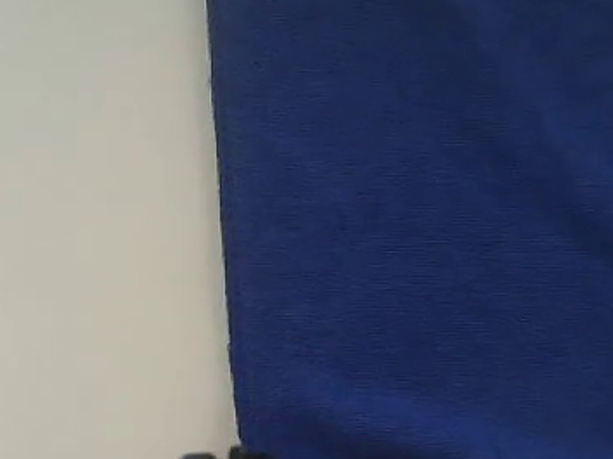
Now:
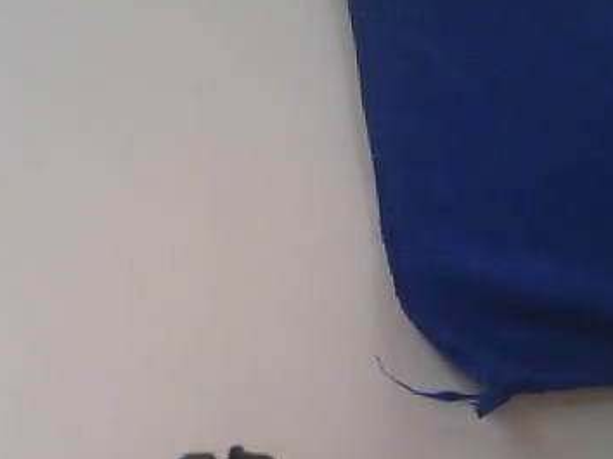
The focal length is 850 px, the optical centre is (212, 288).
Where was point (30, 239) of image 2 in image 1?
[50, 340]
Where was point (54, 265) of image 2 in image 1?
[75, 370]
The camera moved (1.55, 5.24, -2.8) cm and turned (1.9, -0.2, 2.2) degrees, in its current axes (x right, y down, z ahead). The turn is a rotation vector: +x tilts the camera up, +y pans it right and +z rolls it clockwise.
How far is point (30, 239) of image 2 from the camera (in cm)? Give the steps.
Same point in image 1: (50, 340)
Lens distortion: small
Corrected for the turn = (50, 340) rotated by (-1.9, 0.2, -2.2) degrees = (55, 374)
Shift in y = 374 - 239 = 135 px
Pixels from centre = 374 - 288 = 86 px
Depth = (focal length * move down - pixels from centre * move ahead) / shift = (850 * 5.24 - 86 * (-2.8)) / 135 = (4454 - (-240.8)) / 135 = 4694.8 / 135 = 34.8 cm
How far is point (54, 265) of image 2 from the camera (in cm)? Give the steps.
Same point in image 1: (75, 370)
Lens distortion: small
Corrected for the turn = (75, 370) rotated by (-1.9, 0.2, -2.2) degrees = (81, 404)
Shift in y = 404 - 265 = 139 px
Pixels from centre = 404 - 288 = 116 px
Depth = (focal length * move down - pixels from centre * move ahead) / shift = (850 * 5.24 - 116 * (-2.8)) / 139 = (4454 - (-324.8)) / 139 = 4778.8 / 139 = 34.4 cm
